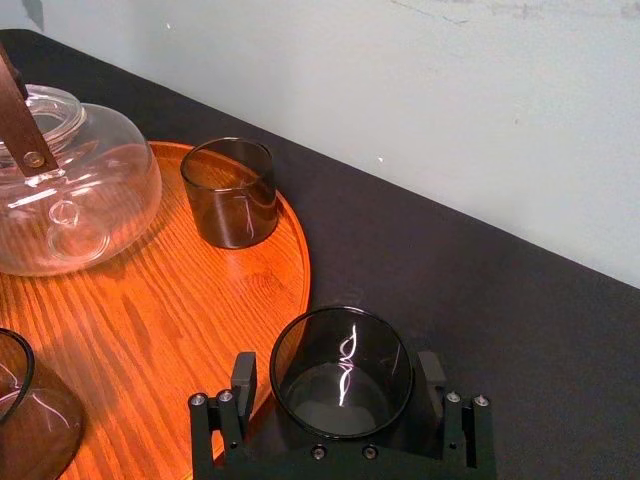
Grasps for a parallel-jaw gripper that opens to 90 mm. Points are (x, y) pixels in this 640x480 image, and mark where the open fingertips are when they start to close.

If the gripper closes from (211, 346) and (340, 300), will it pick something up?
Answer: No

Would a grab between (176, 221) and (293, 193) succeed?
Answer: Yes

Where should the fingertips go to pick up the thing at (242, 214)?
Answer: [[184, 223], [279, 173]]

